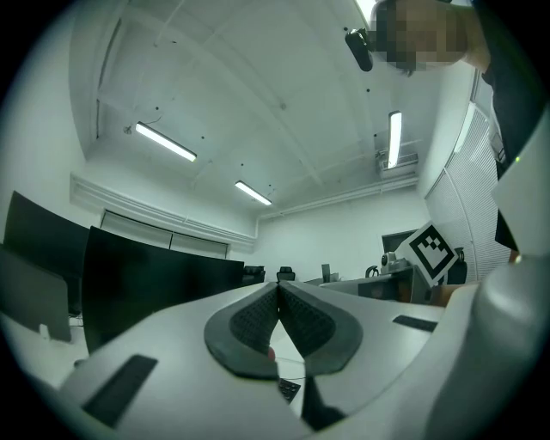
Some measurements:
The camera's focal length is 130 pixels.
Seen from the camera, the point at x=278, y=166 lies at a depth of 3.09 metres.
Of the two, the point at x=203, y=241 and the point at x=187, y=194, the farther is the point at x=203, y=241.
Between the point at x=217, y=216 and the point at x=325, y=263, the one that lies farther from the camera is the point at x=217, y=216.
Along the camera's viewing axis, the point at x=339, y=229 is 3.24 metres out.
